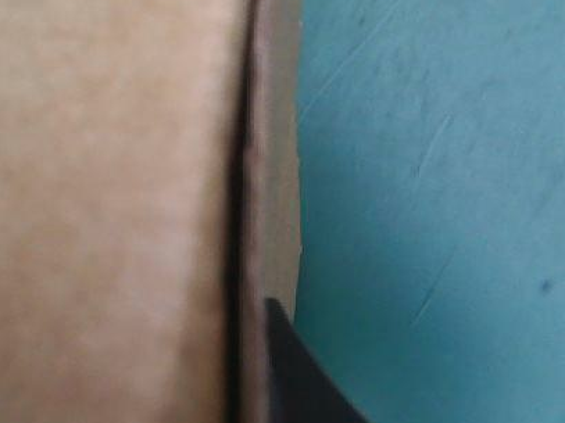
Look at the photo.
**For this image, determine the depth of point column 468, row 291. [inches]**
9.7

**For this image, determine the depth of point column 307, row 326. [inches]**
10.0

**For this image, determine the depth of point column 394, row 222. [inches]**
9.9

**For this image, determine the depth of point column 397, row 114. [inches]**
9.9

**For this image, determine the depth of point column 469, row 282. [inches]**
9.7

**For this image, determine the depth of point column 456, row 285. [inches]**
9.7

